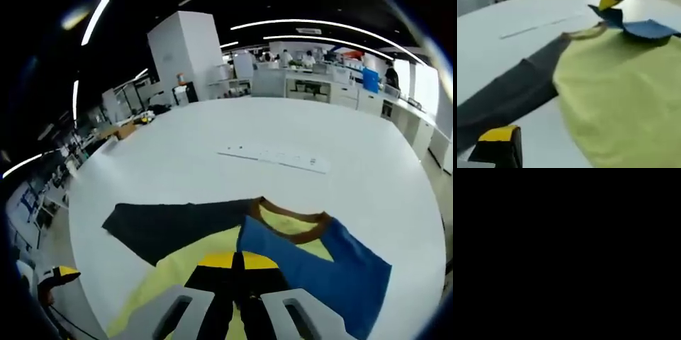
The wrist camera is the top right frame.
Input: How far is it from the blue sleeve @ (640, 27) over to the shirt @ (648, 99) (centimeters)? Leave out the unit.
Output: 26.8
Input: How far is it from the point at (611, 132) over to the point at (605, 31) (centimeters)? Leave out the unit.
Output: 30.7
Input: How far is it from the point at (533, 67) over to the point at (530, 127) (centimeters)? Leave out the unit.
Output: 14.6
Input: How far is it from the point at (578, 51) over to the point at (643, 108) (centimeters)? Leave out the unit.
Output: 19.8
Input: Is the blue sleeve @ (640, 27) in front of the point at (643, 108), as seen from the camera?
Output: No.
